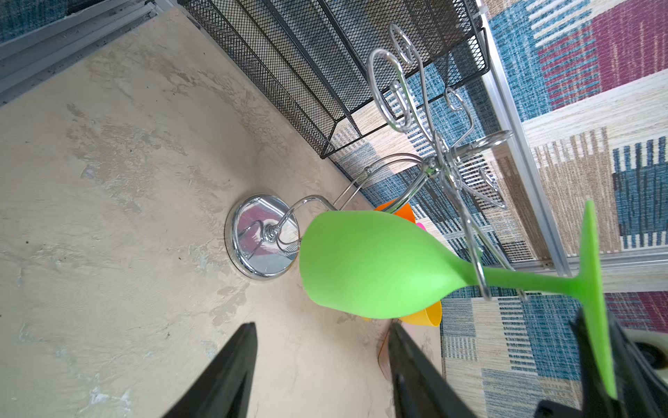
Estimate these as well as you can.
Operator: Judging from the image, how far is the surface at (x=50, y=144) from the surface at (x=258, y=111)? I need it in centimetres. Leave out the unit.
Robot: 32
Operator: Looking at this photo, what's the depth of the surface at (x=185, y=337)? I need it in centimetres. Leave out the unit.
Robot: 31
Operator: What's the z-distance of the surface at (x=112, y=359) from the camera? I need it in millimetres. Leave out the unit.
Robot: 255
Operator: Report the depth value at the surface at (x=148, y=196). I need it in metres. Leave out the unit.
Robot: 0.32
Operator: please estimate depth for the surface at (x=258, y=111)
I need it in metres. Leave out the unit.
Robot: 0.50
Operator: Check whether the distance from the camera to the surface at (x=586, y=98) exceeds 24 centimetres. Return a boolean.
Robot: true
